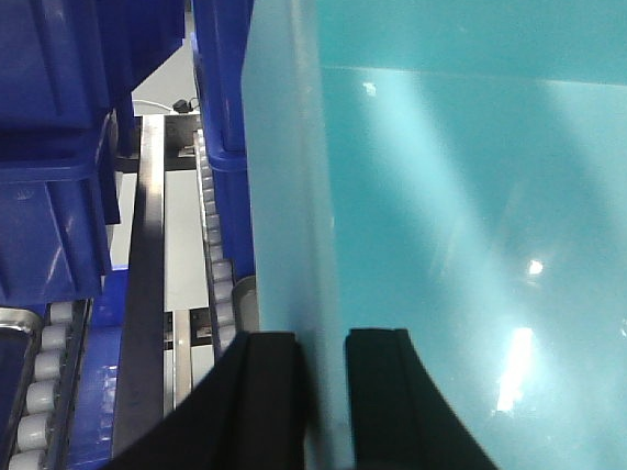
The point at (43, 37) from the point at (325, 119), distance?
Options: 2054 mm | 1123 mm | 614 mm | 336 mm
336 mm

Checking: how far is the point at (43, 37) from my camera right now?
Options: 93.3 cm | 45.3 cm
45.3 cm

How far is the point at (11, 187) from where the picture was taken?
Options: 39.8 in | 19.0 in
19.0 in

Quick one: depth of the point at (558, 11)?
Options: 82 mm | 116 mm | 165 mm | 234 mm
234 mm

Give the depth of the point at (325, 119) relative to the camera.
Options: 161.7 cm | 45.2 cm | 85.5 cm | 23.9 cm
23.9 cm

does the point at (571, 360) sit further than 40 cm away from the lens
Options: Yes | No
No

